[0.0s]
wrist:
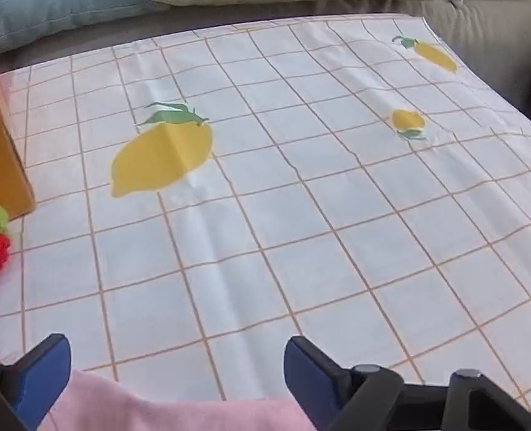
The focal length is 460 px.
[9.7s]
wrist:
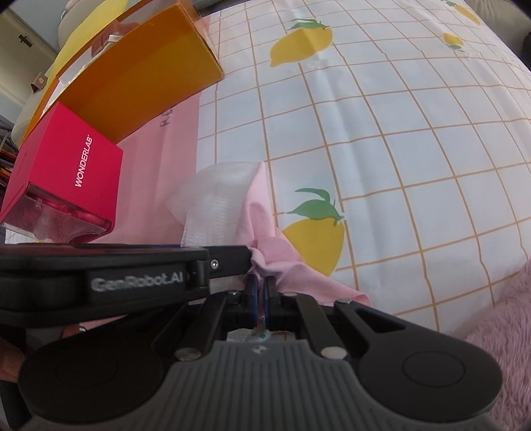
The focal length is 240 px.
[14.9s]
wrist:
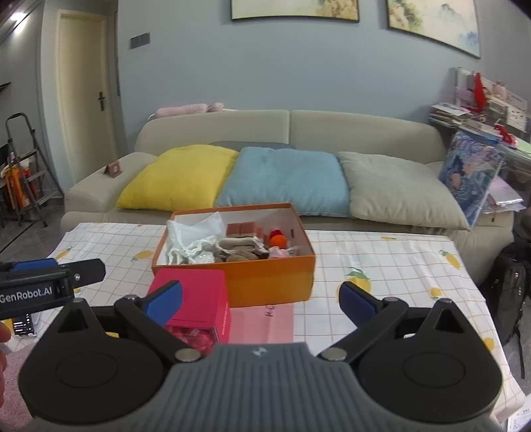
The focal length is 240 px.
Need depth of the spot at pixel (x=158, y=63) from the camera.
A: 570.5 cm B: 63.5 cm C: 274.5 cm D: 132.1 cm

D

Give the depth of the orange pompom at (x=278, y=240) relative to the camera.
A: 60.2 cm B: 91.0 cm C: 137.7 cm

A

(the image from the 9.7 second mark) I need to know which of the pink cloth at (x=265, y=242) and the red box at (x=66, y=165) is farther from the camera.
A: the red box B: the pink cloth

A

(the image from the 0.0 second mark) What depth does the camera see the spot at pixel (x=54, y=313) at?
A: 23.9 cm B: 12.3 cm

A

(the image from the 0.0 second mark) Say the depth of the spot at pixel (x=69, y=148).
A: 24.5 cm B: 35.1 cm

B

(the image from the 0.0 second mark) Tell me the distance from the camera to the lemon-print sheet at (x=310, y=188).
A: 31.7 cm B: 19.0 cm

A

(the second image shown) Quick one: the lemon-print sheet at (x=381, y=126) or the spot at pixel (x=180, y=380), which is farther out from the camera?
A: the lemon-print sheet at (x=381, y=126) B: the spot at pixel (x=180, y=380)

A

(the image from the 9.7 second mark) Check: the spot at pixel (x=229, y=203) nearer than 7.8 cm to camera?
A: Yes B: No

B

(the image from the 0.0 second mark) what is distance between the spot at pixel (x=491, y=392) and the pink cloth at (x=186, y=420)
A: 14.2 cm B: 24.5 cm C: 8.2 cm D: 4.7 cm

A

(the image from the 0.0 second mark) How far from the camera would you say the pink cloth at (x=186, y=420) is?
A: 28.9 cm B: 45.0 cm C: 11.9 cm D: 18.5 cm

D

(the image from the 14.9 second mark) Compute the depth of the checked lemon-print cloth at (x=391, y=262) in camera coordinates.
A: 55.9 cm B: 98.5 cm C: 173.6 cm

A

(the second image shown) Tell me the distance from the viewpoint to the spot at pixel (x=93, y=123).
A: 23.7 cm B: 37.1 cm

A

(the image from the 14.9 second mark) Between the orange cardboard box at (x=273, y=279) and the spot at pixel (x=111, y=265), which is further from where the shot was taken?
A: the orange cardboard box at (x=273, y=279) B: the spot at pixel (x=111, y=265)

B

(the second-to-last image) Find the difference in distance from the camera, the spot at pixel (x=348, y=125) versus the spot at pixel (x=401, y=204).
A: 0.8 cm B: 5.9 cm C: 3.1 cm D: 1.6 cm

C

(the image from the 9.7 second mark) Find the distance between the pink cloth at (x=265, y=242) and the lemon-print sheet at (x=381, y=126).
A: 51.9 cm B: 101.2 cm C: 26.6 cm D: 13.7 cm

D

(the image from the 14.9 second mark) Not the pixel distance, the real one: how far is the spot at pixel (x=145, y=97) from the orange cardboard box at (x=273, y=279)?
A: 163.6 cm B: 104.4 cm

A

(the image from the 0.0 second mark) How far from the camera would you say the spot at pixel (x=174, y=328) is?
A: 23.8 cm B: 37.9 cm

A

